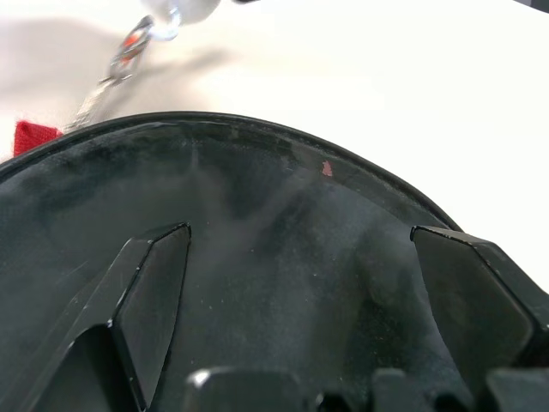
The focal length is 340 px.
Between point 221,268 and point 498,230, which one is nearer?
point 221,268

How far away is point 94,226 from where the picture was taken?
0.112 m

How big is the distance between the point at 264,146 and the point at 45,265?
0.085m

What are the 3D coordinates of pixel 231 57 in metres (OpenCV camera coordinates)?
(-0.023, -0.078, 0.175)

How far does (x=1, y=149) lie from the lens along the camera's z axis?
12.3 centimetres

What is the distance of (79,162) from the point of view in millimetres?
116

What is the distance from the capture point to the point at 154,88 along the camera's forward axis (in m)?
0.155

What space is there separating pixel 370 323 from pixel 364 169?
60 mm

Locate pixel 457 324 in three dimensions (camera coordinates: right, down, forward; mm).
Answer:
(42, 27, 78)

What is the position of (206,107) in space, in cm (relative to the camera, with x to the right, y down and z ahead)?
(-3.2, -4.7, 15.8)

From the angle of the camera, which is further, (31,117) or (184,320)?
(31,117)

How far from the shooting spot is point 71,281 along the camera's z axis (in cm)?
10.0

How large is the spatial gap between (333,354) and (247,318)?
2.7 cm

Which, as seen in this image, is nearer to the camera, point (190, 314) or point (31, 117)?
point (190, 314)

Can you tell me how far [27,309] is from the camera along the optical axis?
0.091 meters

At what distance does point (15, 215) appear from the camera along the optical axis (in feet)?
0.332

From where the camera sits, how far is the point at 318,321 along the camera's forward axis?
0.102 m

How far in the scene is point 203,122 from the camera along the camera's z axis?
13.3cm

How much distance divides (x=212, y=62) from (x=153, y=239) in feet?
0.401

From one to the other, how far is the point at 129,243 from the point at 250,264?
4.1 cm

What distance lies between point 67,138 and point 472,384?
137 mm
